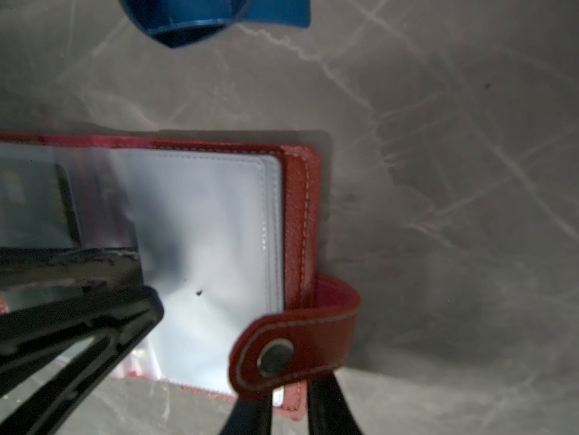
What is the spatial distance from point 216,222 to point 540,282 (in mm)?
97

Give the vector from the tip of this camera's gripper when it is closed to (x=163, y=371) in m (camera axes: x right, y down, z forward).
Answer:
(-0.054, 0.015, 0.013)

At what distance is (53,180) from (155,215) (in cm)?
4.4

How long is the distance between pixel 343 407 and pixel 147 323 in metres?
0.072

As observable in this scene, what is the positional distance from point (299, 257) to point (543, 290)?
69 millimetres

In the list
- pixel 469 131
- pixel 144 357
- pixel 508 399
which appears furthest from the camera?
pixel 144 357

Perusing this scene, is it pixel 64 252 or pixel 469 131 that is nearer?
pixel 469 131

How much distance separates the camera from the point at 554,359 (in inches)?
3.04

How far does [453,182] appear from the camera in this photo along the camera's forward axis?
6.7 cm

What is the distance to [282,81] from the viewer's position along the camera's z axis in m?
0.065

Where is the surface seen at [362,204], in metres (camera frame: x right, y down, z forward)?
(0.021, -0.004, 0.071)

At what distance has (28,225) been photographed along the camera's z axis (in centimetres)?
9.8

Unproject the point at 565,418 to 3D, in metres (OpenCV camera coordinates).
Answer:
(0.088, 0.060, 0.083)

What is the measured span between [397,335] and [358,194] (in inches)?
1.79

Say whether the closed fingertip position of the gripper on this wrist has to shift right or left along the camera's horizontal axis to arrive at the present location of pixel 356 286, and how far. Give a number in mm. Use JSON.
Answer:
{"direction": "right", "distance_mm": 24}

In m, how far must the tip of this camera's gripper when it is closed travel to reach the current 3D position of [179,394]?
0.056

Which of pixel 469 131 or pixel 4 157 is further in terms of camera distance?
pixel 4 157

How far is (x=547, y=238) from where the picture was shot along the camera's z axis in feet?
0.224

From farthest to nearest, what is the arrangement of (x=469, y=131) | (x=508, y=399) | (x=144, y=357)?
(x=144, y=357)
(x=508, y=399)
(x=469, y=131)

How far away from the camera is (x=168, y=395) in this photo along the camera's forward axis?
0.370ft

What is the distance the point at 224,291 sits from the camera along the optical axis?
0.294 feet

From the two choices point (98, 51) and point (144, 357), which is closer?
point (98, 51)

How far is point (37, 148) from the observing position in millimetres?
87

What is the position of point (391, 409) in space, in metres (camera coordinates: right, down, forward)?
(0.036, 0.064, 0.090)

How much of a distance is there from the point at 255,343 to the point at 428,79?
0.243 feet

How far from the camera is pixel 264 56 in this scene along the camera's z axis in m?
0.064

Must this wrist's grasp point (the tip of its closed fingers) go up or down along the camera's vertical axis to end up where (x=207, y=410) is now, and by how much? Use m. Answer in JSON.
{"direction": "down", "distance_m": 0.031}
